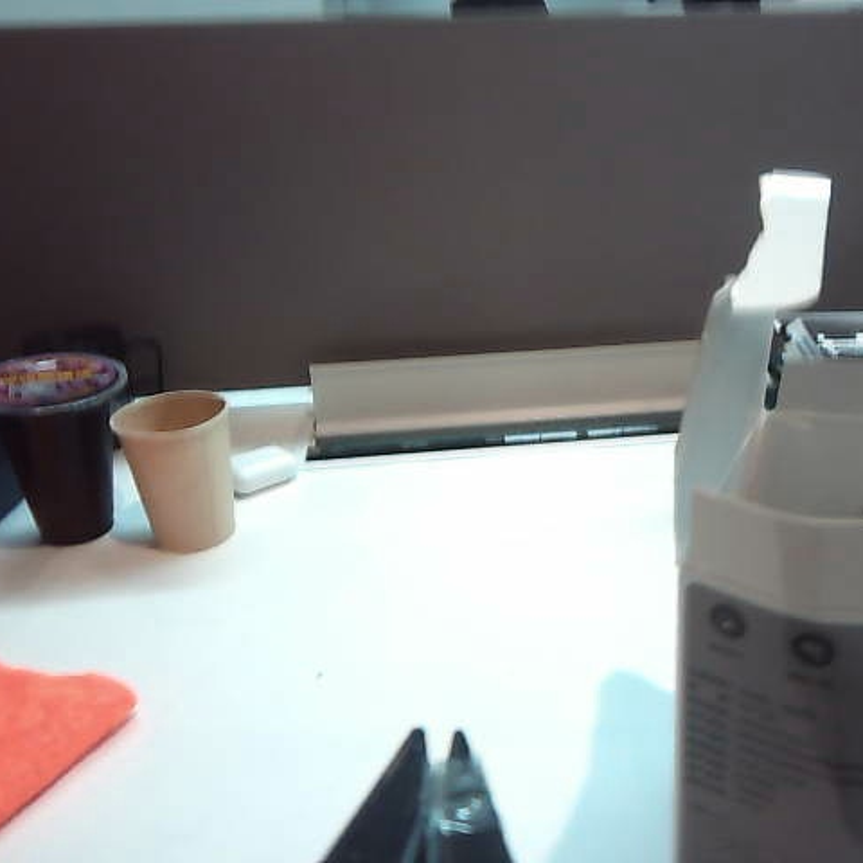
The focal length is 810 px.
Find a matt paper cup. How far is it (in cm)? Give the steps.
Pixel: (177, 471)
Edges: (167, 392), (180, 553)
Size in the image = sqrt((180 - 167)^2 + (553 - 392)^2) = 162 px
Physical size ≈ 11.4 cm
Depth = focal length * physical size / size in the image = 810 * 11.4 / 162 = 57.0 cm
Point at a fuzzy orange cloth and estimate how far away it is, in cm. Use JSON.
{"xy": [8, 730], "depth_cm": 38.9}
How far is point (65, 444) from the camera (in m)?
0.538
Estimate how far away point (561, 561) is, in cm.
54.0
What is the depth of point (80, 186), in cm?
70.8
